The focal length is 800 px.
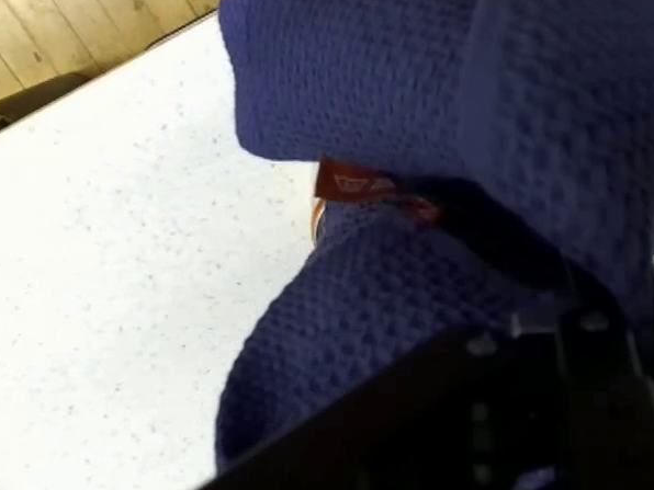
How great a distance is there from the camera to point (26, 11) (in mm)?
1277

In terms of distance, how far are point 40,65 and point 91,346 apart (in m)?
0.888

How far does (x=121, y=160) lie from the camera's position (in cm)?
49.3

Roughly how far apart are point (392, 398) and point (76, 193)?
0.423 metres

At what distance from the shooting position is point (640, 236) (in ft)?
0.393

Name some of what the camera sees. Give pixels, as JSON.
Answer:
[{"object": "small red tag", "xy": [352, 182]}]

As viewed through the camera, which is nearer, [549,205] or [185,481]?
[549,205]

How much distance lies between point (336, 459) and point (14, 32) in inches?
52.07

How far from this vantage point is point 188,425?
562mm

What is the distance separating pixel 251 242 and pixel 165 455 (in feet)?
0.535

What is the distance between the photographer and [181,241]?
513 millimetres

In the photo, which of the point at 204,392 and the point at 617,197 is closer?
the point at 617,197

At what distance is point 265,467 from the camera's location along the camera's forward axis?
0.100 meters

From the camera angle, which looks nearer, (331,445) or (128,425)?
(331,445)

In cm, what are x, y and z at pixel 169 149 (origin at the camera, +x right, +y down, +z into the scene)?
(-9.1, -5.7, 49.2)

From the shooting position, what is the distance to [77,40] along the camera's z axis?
4.234 ft

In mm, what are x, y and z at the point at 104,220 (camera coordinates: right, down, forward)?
(-130, -15, 507)

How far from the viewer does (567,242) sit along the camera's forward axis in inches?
4.77
